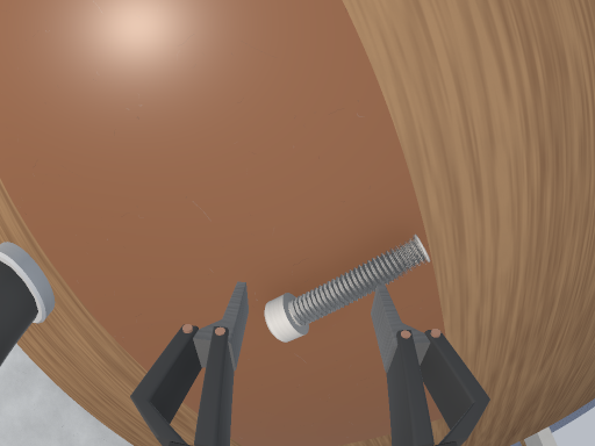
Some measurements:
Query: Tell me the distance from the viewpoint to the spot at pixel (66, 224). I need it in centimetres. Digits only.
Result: 18.8
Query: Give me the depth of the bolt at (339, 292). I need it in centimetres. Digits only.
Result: 18.0
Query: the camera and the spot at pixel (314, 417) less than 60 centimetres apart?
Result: yes
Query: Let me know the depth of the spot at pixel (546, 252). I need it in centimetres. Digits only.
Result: 19.1
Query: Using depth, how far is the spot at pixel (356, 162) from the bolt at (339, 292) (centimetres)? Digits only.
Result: 7.8
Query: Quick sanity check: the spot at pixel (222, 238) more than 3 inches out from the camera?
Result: yes
